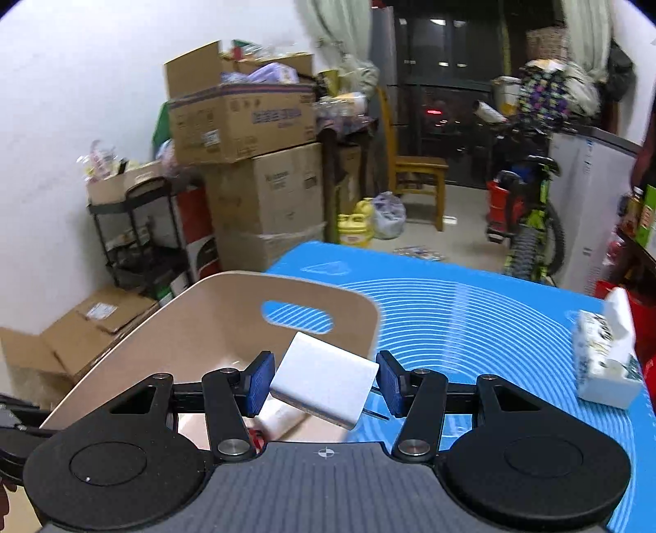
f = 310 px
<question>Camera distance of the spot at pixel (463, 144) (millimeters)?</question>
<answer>About 2552mm.</answer>
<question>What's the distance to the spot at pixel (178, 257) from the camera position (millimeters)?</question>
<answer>About 1011mm.</answer>
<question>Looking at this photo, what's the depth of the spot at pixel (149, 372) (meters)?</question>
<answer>About 0.250m.</answer>
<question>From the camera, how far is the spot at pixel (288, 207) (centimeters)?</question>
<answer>About 102.0cm.</answer>
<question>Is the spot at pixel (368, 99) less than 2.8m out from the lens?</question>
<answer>Yes.</answer>
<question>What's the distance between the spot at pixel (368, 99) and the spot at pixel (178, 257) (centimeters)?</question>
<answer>About 135.8cm.</answer>
